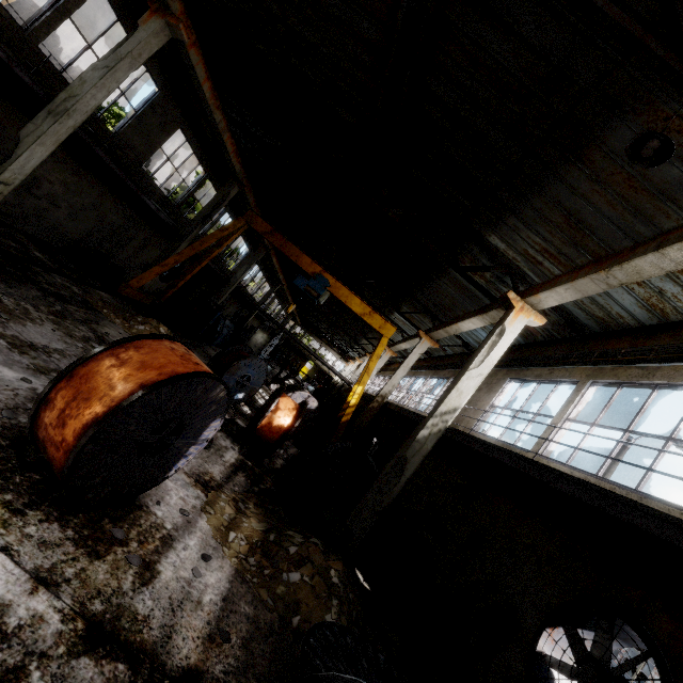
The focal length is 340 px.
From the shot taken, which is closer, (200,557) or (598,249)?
(200,557)

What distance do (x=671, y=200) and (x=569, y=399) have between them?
5418mm

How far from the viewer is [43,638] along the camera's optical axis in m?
2.69

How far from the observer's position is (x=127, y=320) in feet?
38.5

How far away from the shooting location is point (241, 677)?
11.8 ft

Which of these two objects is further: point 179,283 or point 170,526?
point 179,283

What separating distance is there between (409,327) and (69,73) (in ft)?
313

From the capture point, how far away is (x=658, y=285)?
7926 millimetres

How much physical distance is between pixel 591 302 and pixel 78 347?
43.9 ft

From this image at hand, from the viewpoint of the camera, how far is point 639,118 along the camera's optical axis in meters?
5.70

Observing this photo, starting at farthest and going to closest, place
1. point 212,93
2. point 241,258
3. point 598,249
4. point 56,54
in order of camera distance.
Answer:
point 56,54, point 241,258, point 212,93, point 598,249

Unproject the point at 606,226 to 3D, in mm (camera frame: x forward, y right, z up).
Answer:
(7660, 5949, 2573)

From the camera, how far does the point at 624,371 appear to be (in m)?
8.62

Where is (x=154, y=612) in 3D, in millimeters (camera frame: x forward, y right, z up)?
(3535, -1939, -2801)

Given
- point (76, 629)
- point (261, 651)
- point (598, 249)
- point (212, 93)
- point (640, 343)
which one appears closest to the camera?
point (76, 629)

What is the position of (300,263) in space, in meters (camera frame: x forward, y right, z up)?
(16.78, -2.02, 3.85)

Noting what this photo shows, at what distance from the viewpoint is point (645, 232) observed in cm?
715

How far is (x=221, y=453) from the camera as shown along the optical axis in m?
8.27

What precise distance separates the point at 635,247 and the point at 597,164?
1999 millimetres

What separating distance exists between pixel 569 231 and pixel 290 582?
31.6 feet

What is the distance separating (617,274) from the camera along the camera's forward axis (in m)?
6.24

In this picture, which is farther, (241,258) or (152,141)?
(241,258)

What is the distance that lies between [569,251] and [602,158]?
2791 mm
